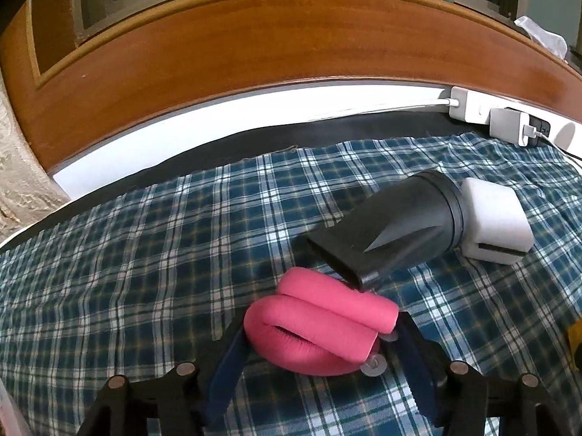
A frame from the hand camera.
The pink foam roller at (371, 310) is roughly 1.2 cm across.
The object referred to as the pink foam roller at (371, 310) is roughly 5.0 cm long.
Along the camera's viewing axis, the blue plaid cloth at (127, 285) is 13.6 cm out.
